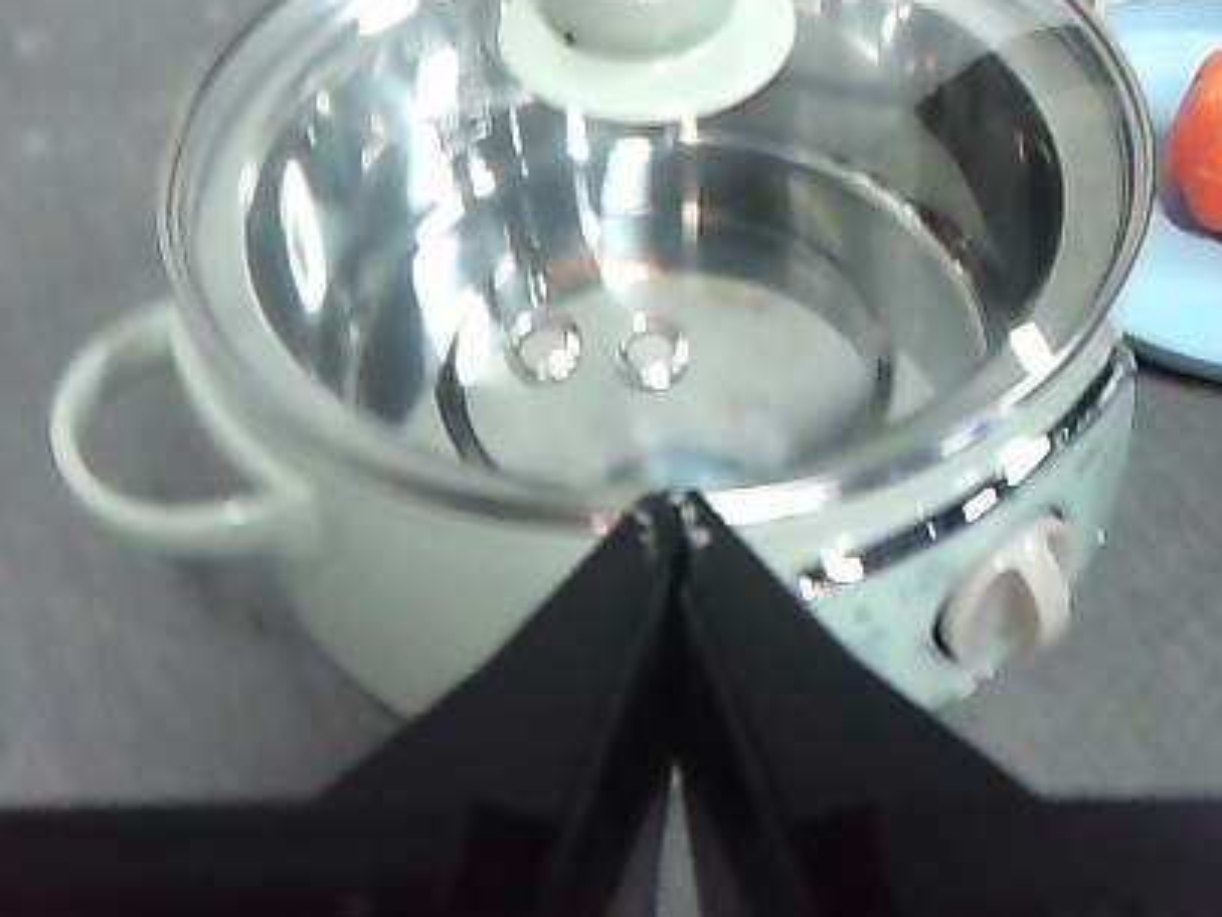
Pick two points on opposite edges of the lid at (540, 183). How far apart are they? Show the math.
True span ≈ 23.6 cm
Opposite edges: (172, 169), (1149, 208)
Span in pixels = √((1149 − 172)² + (208 − 169)²) = 978 px
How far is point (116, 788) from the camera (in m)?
0.38
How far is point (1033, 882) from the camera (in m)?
0.05
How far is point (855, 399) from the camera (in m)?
0.41
